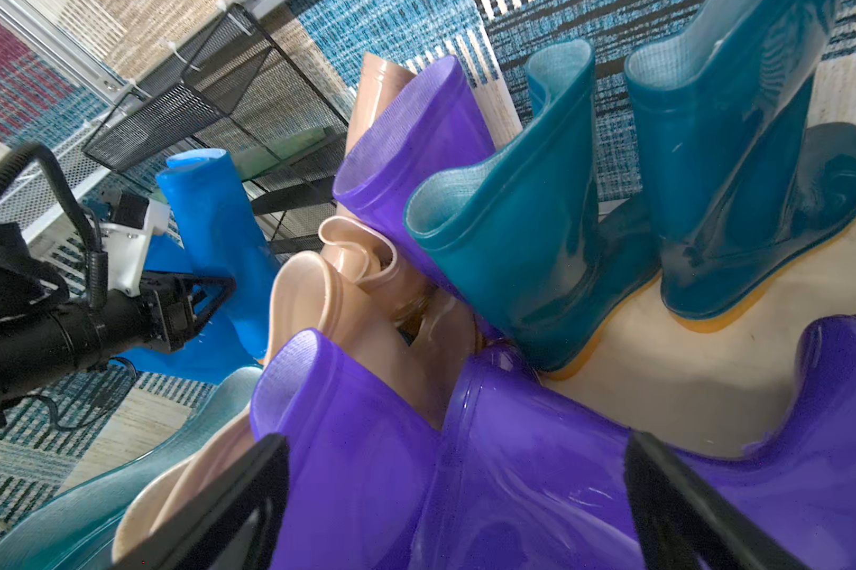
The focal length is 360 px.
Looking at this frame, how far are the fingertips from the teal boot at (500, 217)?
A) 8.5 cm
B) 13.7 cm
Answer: B)
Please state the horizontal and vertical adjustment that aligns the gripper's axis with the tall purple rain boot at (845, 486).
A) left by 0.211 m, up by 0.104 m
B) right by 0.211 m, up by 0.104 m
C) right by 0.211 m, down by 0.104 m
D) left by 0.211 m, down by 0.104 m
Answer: C)
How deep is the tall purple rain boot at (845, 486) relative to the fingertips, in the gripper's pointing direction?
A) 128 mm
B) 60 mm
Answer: B)
